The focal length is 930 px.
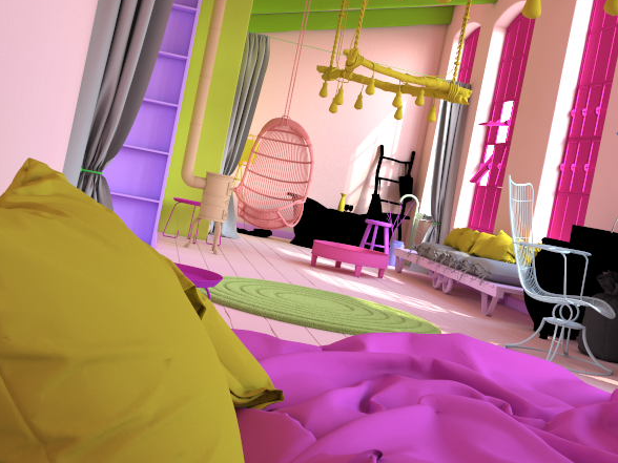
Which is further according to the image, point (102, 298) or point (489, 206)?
point (489, 206)

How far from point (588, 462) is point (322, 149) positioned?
12.6 m

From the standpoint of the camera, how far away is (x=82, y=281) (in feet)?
4.28

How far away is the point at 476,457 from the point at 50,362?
112 centimetres

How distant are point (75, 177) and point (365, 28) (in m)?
11.0

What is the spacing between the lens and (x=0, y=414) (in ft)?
4.04

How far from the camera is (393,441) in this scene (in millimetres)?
2049

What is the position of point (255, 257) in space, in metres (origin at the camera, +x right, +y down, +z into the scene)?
(-0.58, 0.29, 10.23)

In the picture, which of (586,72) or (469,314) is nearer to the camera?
(469,314)

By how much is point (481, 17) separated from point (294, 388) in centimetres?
1160

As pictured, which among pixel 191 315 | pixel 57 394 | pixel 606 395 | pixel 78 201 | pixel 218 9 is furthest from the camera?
pixel 218 9

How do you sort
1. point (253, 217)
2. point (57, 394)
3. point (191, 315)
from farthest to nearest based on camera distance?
point (253, 217), point (191, 315), point (57, 394)

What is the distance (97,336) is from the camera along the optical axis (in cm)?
129

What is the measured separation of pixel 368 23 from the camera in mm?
14439

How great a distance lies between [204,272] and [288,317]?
6.95ft

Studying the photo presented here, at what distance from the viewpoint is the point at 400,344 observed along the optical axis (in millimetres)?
2987

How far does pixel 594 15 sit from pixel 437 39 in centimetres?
491

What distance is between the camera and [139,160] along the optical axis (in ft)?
29.9

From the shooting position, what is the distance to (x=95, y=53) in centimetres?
426

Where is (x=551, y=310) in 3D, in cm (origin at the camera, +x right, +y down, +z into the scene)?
(203, 66, 786)

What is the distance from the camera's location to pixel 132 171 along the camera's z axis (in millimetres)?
9108

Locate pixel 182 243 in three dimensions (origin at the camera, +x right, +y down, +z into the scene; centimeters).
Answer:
(-139, 13, 1025)

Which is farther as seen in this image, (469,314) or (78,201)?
(469,314)
